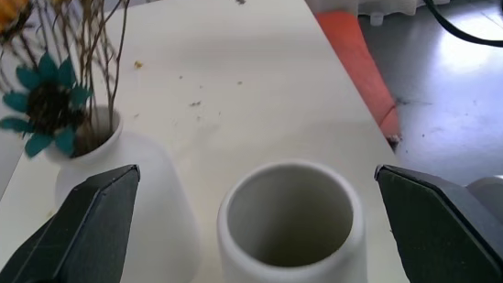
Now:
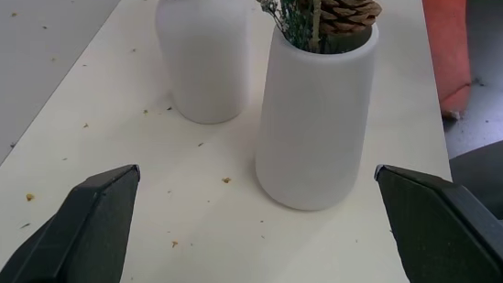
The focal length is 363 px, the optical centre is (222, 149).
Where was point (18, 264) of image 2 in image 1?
on the gripper
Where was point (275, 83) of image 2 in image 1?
out of view
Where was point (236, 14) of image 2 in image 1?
[160, 173]
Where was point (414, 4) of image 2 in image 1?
[338, 76]
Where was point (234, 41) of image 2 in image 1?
[167, 204]
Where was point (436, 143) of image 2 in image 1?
hidden
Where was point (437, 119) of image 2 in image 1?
hidden
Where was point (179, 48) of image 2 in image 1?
hidden
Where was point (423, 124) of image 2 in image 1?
hidden
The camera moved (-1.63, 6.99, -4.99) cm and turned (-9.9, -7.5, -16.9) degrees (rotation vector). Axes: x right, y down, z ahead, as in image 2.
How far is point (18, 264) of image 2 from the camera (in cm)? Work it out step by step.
In image 1: it moves with the camera, so can't triangulate
Depth ~ 6.1 cm
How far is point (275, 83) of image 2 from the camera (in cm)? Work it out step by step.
In image 1: out of view, so can't triangulate
Depth ~ 20.4 cm
